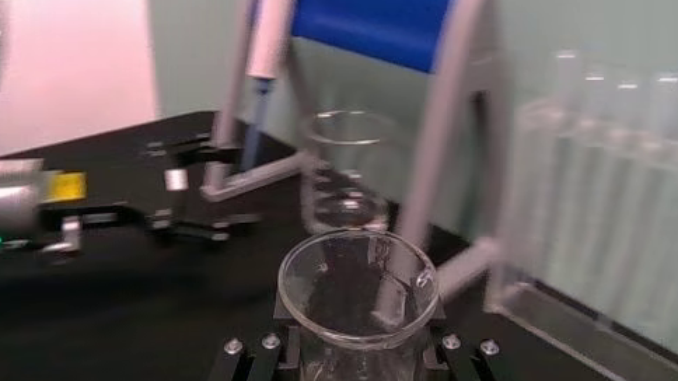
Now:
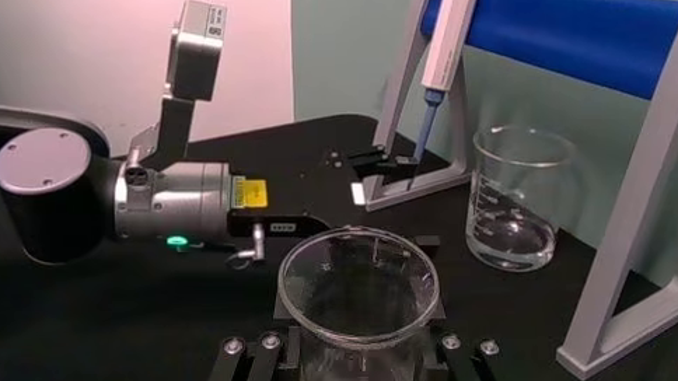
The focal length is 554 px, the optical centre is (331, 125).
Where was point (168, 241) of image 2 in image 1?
out of view
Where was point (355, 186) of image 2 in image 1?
[172, 173]
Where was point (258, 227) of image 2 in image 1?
[70, 220]
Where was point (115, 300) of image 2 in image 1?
out of view
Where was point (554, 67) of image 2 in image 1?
[361, 51]
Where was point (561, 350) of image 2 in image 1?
hidden
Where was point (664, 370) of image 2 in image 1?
[467, 315]
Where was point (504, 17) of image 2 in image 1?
[322, 6]
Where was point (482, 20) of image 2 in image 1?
[304, 10]
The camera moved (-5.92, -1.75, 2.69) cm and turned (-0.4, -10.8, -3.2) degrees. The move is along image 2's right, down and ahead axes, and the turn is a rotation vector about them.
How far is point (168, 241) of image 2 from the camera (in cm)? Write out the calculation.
In image 1: out of view, so can't triangulate
Depth ≈ 37.7 cm
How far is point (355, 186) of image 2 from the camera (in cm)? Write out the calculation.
In image 1: (172, 173)
Lens distortion: small
Without the rotation = (172, 173) rotated by (0.4, 10.8, 3.2) degrees = (278, 162)
Shift in x = 278 − 355 = -77 px
Pixels from centre = 278 − 331 = -53 px
Depth = (focal length × move right − pixels from centre × move ahead) ÷ shift = (554 × (-5.92) − (-53) × 2.69) ÷ (-77) = (-3279.68 − (-142.57)) ÷ (-77) = -3137.11 ÷ (-77) = 40.7 cm
